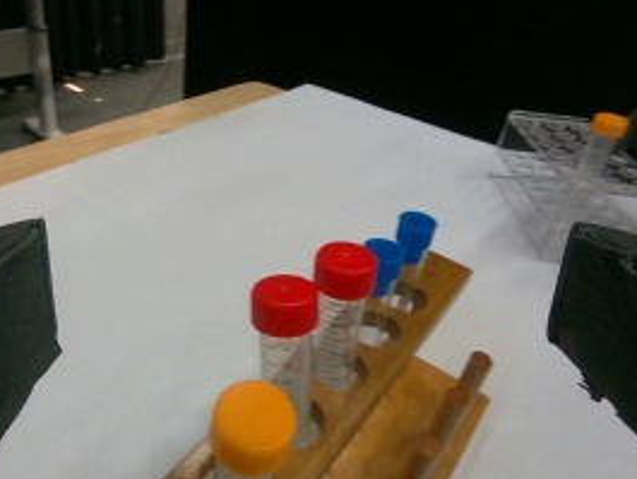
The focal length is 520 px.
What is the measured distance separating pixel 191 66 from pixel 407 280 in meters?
1.595

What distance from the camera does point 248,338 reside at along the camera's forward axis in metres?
0.324

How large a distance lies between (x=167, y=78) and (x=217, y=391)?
252.4 centimetres

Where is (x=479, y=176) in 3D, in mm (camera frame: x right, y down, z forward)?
(171, -68, 586)

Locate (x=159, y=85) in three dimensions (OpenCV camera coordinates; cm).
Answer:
(-77.1, -74.8, 243.6)

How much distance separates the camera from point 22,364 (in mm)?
77

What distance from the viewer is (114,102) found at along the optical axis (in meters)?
2.184

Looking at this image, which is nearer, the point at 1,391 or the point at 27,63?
the point at 1,391

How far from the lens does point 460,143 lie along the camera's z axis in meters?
0.659

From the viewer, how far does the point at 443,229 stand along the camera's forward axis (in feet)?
1.570

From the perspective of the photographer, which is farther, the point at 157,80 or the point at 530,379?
the point at 157,80

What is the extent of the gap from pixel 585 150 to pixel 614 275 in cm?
38.1

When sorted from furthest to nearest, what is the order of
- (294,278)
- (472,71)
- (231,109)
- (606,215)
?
(472,71) → (231,109) → (606,215) → (294,278)

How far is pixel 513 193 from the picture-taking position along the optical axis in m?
0.558

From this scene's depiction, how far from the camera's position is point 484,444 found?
0.963ft

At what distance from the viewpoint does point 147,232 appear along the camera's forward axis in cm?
39.7

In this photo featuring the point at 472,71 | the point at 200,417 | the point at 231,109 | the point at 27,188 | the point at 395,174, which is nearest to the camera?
the point at 200,417

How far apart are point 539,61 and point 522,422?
1.001m

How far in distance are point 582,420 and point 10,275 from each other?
331 mm

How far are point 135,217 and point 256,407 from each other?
0.315m

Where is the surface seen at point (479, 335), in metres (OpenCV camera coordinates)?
(0.106, 0.064, 0.366)

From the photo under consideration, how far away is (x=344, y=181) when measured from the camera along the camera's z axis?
1.724 ft
